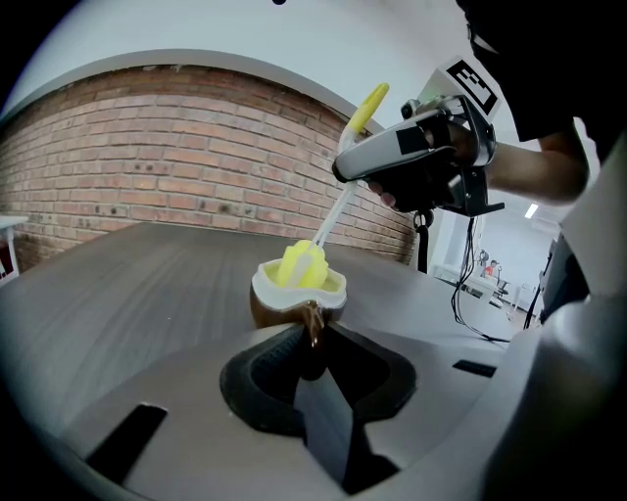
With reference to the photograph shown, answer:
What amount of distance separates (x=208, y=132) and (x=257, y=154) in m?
0.22

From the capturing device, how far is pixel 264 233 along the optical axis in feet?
2.05

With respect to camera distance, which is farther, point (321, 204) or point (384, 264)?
point (321, 204)

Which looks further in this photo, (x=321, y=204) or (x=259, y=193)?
(x=321, y=204)

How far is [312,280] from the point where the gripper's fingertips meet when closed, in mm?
31

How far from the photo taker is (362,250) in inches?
33.82

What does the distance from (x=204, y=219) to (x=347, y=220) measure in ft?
2.28

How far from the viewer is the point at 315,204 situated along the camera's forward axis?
69.8 centimetres

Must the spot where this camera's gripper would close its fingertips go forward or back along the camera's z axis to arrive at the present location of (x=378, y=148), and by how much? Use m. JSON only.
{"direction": "back", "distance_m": 0.020}

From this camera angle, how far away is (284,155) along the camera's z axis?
1.848 ft

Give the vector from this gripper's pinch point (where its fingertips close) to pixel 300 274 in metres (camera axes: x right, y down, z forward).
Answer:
(-0.020, -0.032, 0.010)

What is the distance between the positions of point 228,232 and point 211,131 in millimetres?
410

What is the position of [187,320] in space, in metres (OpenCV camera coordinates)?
(-0.136, 0.077, 0.120)

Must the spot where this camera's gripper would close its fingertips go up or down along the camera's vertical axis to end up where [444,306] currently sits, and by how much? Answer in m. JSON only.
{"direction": "down", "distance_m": 0.088}

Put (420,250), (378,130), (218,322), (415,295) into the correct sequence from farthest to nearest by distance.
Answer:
(420,250), (378,130), (415,295), (218,322)

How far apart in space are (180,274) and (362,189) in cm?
87.8

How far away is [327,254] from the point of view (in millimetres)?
538

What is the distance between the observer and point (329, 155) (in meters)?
0.65

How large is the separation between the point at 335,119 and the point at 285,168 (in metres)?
0.39

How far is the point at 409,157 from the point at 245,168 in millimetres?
603

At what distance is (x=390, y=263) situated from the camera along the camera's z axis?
64.1cm

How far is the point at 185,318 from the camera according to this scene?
0.12 m

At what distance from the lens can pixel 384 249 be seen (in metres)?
1.04

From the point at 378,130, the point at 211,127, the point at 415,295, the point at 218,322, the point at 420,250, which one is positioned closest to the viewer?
the point at 218,322

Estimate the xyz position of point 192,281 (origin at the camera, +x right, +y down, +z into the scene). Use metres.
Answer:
(-0.187, 0.050, 0.186)

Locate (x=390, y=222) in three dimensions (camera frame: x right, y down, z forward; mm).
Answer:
(550, -193, 993)
